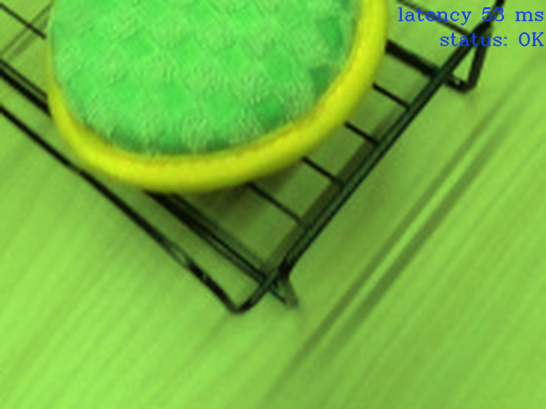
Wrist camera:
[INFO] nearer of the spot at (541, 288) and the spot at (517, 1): The spot at (541, 288).
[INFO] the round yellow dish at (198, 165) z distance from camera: 8 inches.
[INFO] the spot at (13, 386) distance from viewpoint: 9 inches.
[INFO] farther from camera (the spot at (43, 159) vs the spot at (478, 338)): The spot at (43, 159).
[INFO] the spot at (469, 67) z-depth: 10 inches.
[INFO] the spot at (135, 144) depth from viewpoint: 8 inches.
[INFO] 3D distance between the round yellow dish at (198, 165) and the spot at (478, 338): 4 inches.
